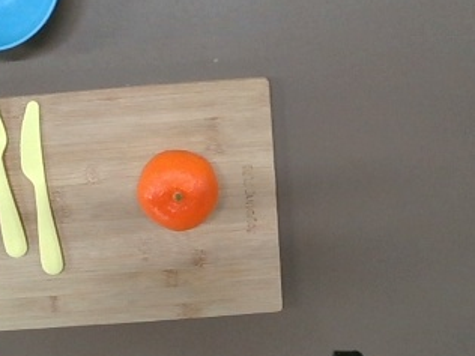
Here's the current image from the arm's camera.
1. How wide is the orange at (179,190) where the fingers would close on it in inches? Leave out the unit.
2.9
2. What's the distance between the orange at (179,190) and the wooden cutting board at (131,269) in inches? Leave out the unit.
4.8
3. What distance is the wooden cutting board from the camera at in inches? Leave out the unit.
23.2
